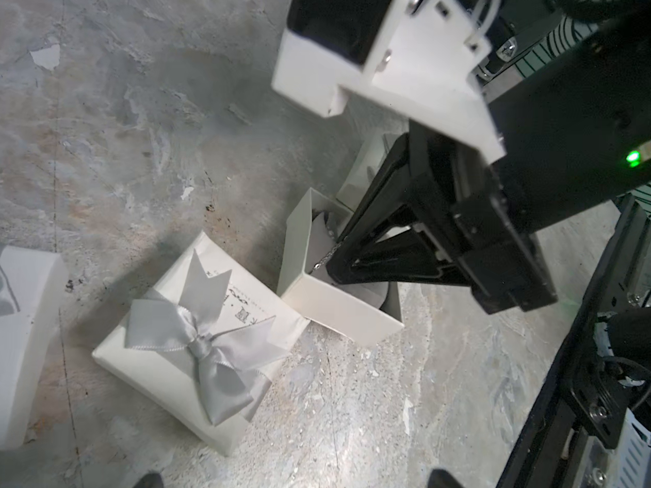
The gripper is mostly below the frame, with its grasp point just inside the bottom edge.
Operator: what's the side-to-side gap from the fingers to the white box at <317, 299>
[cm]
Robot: Right by 1.2 centimetres.
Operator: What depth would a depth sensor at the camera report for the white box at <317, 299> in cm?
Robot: Around 19.5 centimetres.
